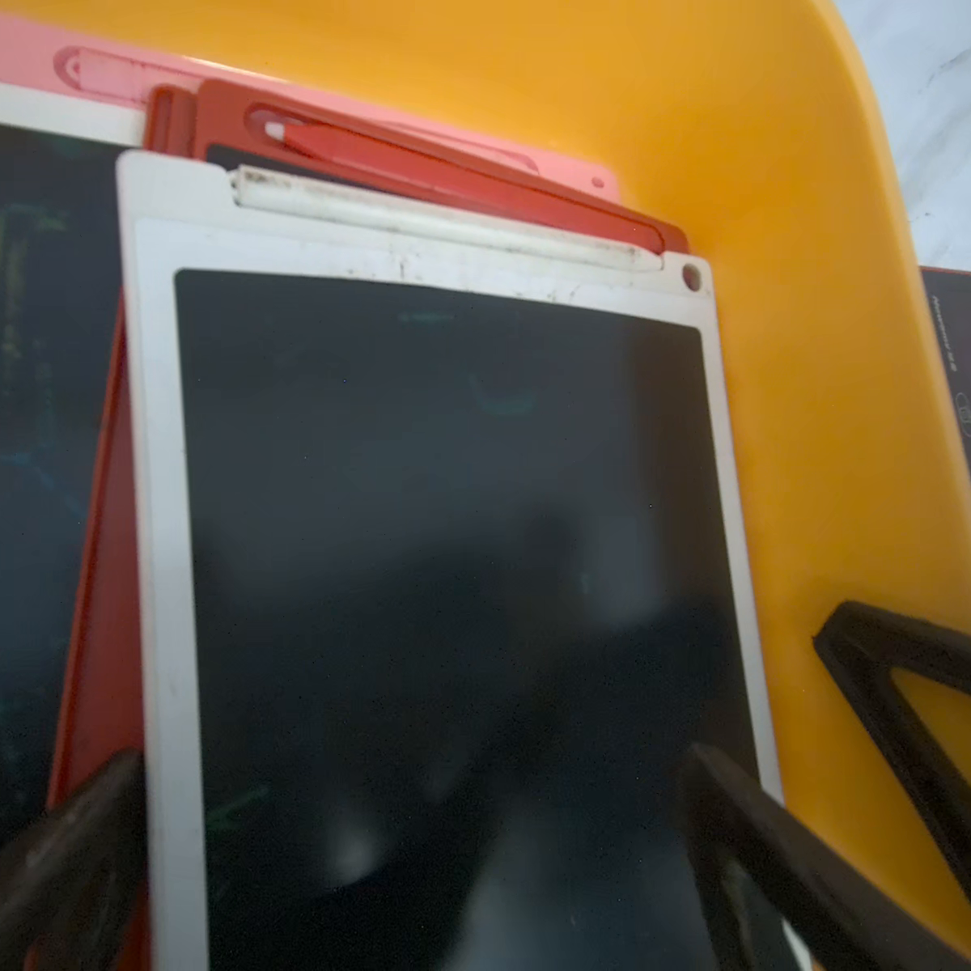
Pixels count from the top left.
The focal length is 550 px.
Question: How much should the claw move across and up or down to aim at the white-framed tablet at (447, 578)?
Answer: 1 cm to the right and 2 cm up, then it's aligned.

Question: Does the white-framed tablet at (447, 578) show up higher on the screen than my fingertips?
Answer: Yes.

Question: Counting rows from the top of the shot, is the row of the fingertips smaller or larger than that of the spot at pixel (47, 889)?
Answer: The row number is smaller for the fingertips.

